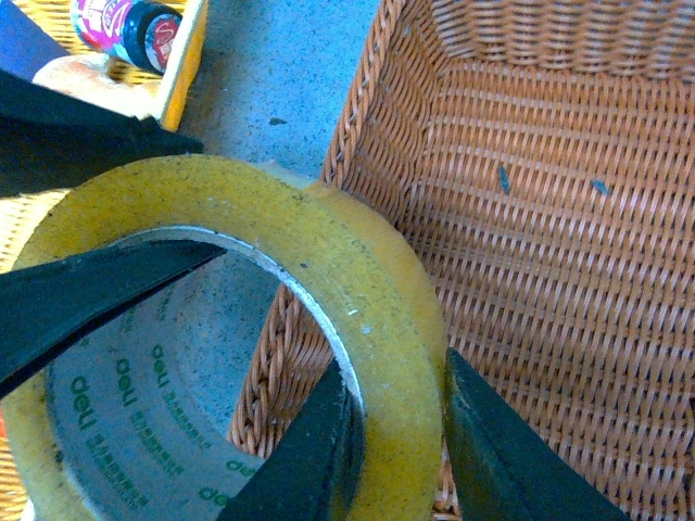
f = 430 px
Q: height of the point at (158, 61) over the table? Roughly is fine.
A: Approx. 34 millimeters
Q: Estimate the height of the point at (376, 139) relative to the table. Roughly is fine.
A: Approx. 44 millimeters
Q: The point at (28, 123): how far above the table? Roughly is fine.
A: Approx. 198 millimeters
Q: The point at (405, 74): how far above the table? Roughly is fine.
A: Approx. 36 millimeters
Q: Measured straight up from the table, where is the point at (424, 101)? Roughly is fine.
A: Approx. 15 millimeters
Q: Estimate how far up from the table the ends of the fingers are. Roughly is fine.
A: Approx. 156 millimeters
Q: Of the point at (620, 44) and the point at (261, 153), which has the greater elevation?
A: The point at (620, 44)
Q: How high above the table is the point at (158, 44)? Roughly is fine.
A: Approx. 41 millimeters
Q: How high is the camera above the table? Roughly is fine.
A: Approx. 258 millimeters
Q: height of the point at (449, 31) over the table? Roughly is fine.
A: Approx. 27 millimeters
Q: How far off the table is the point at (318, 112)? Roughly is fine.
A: Approx. 0 millimeters
